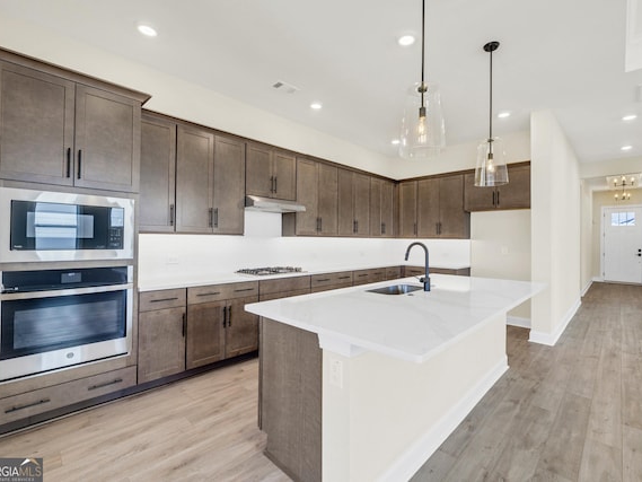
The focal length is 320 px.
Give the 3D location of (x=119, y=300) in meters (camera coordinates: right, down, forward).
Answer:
(-1.59, 0.47, 2.58)

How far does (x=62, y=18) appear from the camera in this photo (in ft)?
8.16

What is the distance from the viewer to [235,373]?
10.4ft

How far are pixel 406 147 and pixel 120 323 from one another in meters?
2.59

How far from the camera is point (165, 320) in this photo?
2836 mm

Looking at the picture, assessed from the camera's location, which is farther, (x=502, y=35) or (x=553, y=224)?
(x=553, y=224)

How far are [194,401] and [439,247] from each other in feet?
14.8

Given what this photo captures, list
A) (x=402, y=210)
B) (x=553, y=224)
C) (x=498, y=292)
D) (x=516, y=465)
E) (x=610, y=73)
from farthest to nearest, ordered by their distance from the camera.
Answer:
(x=402, y=210)
(x=553, y=224)
(x=610, y=73)
(x=498, y=292)
(x=516, y=465)

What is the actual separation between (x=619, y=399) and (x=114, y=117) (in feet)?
15.4

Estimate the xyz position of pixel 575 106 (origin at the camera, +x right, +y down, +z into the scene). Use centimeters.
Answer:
(305, -160, 371)

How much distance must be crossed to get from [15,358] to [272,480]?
6.08 feet

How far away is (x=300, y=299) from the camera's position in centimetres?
209

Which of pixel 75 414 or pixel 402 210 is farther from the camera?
pixel 402 210

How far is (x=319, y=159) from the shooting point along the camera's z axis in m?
4.58

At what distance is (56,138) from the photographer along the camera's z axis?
2.32 m

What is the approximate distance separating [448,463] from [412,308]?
97 cm

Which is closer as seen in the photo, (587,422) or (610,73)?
(587,422)

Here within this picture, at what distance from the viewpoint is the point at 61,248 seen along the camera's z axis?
7.58 ft

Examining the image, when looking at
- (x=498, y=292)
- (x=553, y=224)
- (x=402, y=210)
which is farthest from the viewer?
(x=402, y=210)

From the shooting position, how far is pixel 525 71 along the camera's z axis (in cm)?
297

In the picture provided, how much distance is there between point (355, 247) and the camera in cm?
560

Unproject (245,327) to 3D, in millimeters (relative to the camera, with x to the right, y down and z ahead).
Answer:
(-780, 903, 3344)

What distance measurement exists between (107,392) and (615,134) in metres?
6.96
